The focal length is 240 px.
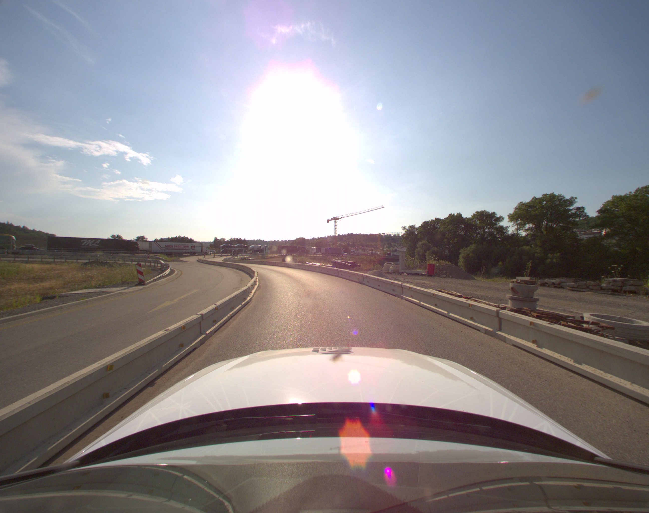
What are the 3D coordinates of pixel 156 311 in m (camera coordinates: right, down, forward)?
(-4.99, 1.60, 7.02)

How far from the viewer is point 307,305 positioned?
24.0ft

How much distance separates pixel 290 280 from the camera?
1482 cm

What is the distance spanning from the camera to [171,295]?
33.1ft

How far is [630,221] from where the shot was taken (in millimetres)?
72870

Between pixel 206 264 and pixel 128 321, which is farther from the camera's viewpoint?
pixel 206 264

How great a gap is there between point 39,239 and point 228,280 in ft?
310

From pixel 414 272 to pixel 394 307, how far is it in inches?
630

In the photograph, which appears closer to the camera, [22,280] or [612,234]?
[22,280]

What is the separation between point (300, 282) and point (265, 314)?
6976 mm

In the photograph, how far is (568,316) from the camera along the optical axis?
5399mm

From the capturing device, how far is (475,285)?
12.3 m

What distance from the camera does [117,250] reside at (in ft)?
209

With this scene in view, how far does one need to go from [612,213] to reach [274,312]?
113m

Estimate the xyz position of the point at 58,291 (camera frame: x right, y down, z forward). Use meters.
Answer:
(-13.49, 1.81, 12.12)

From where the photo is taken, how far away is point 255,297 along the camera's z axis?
9.18 m

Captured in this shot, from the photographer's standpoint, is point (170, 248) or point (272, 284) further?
point (170, 248)

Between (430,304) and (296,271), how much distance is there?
15.5 m

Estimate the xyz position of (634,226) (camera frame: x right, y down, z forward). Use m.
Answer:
(89.62, -8.18, 71.22)

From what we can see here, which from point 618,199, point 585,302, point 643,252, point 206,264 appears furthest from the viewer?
point 618,199

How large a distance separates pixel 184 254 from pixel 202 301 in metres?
75.8

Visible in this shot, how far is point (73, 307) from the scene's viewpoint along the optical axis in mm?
7913

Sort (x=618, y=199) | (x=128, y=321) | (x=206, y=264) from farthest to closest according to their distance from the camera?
(x=618, y=199)
(x=206, y=264)
(x=128, y=321)
